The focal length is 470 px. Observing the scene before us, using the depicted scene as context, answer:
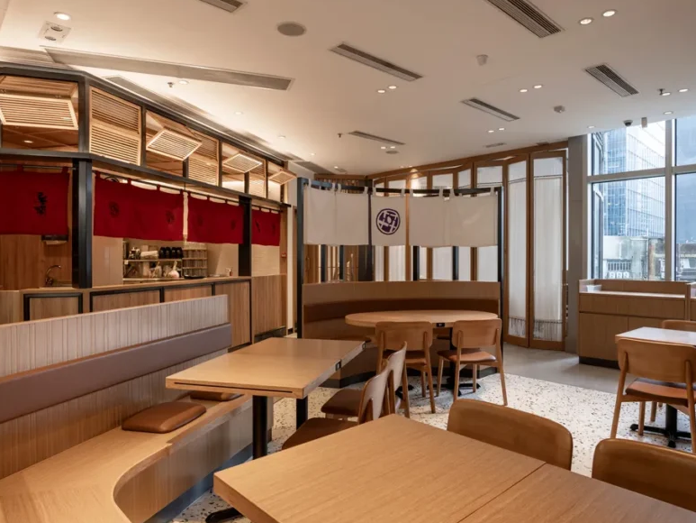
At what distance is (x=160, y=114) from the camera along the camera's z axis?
6216 mm

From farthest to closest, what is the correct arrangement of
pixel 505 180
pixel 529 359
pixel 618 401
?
pixel 505 180 > pixel 529 359 > pixel 618 401

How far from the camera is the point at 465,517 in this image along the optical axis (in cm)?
105

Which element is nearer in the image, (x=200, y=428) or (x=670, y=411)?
(x=200, y=428)

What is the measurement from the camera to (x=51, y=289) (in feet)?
16.6

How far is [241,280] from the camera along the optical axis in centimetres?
768

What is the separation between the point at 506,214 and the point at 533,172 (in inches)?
32.3

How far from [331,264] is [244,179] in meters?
2.35

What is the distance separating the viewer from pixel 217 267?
10.0 meters

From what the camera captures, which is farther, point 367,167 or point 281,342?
point 367,167

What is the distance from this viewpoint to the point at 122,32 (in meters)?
4.11

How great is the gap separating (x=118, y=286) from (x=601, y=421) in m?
5.33

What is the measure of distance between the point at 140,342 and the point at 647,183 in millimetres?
7028

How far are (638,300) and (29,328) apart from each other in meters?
6.28

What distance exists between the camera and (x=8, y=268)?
6917 mm

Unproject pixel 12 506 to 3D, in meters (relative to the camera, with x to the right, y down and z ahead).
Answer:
(-1.27, 0.93, 1.85)

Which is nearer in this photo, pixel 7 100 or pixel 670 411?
pixel 670 411

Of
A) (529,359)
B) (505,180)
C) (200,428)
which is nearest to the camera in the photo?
(200,428)

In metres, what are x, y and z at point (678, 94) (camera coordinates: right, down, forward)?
(3.87, -1.95, 5.24)

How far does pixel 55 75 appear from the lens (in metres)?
5.08

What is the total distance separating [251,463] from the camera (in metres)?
1.35

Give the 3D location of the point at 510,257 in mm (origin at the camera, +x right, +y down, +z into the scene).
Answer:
(2892, -69, 8064)

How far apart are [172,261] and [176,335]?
6.78 m
